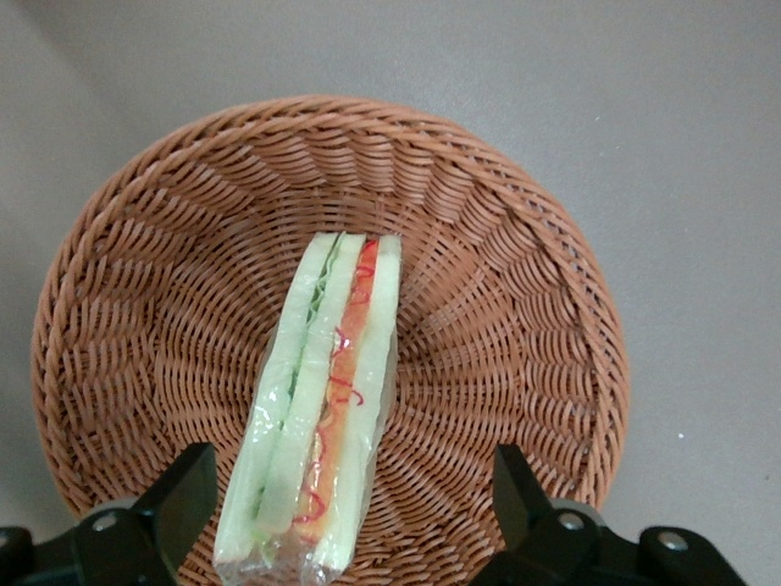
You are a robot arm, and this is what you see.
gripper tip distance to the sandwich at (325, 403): 3 centimetres
